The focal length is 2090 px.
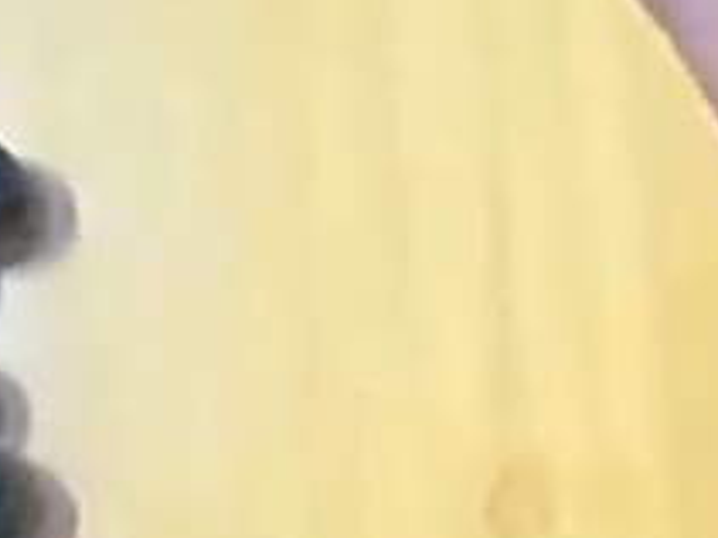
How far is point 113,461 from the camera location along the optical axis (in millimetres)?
287

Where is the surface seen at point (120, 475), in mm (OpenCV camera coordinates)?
(-32, 28, 287)

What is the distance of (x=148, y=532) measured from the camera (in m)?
0.28

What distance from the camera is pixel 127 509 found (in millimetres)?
286

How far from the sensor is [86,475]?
287mm

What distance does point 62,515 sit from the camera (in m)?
0.29

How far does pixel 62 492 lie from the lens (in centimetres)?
28.7

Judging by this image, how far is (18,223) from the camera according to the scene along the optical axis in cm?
29.8

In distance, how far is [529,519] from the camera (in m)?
0.28

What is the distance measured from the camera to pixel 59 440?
28.9cm
